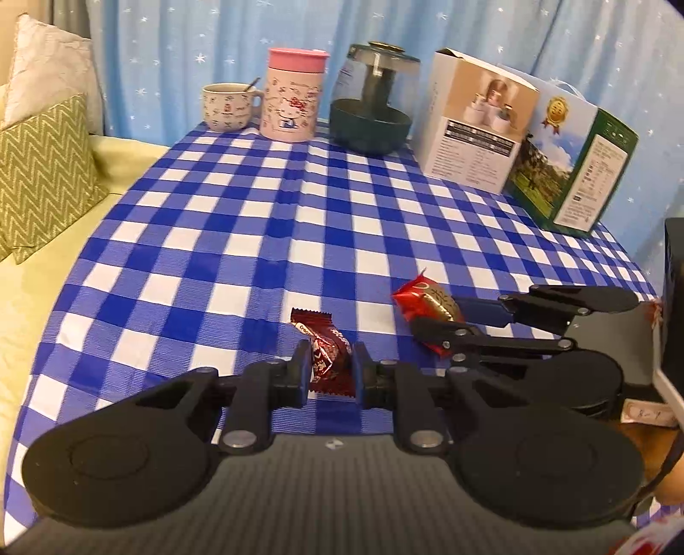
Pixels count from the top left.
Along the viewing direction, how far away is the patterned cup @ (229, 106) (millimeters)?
402
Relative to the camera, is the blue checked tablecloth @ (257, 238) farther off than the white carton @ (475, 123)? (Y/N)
N
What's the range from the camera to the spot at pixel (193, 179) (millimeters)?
321
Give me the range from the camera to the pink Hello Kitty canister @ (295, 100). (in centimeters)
39.8
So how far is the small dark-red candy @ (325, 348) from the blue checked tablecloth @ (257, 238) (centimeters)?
14.7
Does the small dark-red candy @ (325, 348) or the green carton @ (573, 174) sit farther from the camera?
green carton
